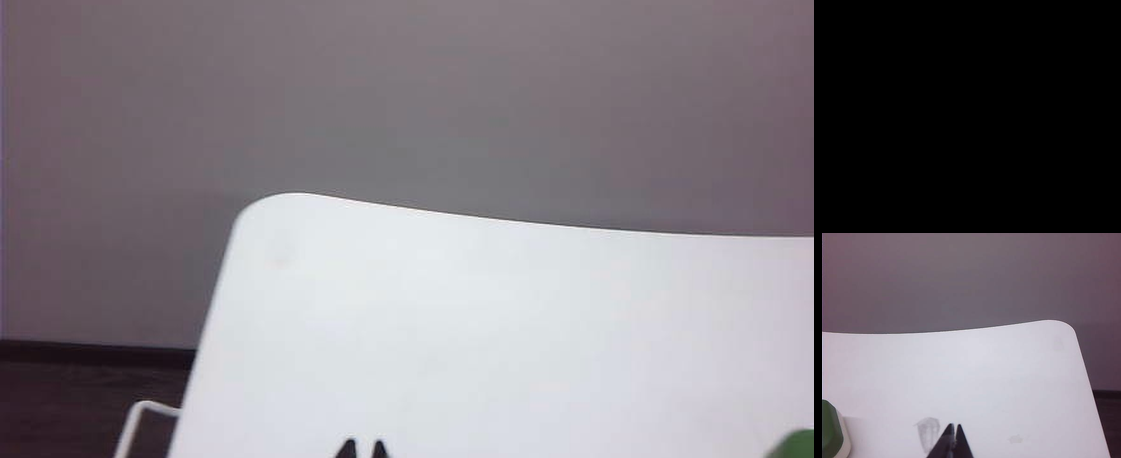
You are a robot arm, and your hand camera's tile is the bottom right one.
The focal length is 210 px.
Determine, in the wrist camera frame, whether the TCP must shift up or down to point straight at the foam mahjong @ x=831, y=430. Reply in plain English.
As shown by the wrist cam, the gripper reaches the foam mahjong @ x=831, y=430 in aim by moving down.
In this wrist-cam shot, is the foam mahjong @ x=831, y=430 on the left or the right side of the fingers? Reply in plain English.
To bring the tool in line with the foam mahjong @ x=831, y=430, nudge it left.
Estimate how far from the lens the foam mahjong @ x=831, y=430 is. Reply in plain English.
The foam mahjong @ x=831, y=430 appears at a camera distance of 28.2 cm.
